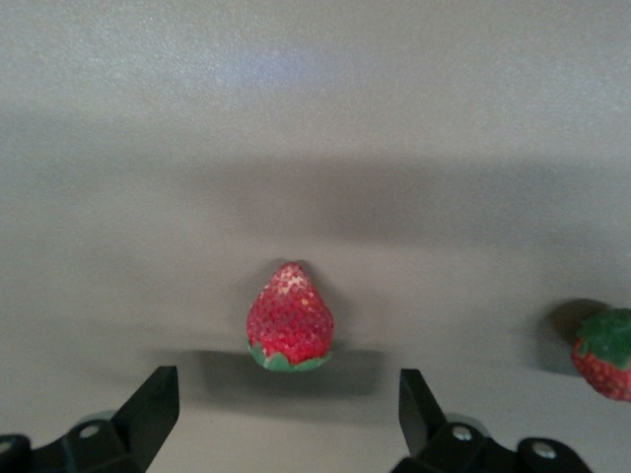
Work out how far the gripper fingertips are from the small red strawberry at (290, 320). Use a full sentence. The straight-line distance between the gripper tips and the small red strawberry at (290, 320) is 1.8 inches.
